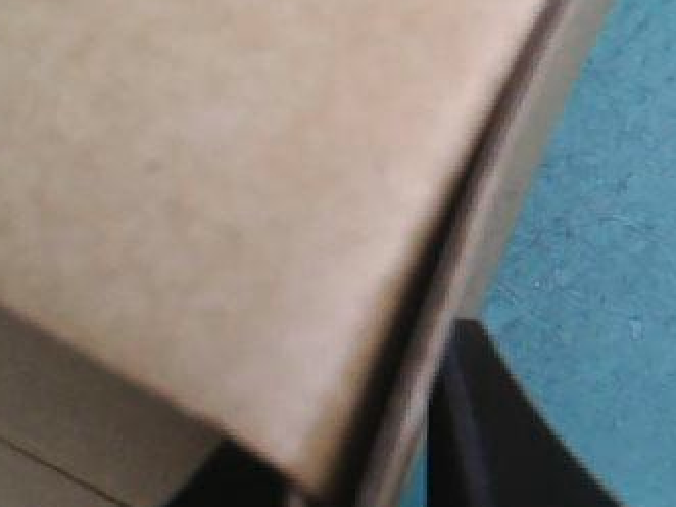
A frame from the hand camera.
| the spot at [487, 319] camera distance (centimeters) | 26.8 |
| the spot at [527, 448] camera depth (centimeters) | 9.3 |
| the spot at [617, 234] z-depth (centimeters) | 27.2 |
| the spot at [462, 461] distance to camera (centimeters) | 9.1 |
| the spot at [321, 461] depth (from camera) (centimeters) | 9.3 |
| the spot at [585, 43] depth from viewpoint (centimeters) | 28.2 |
| the spot at [450, 348] distance from viewpoint (centimeters) | 11.1 |
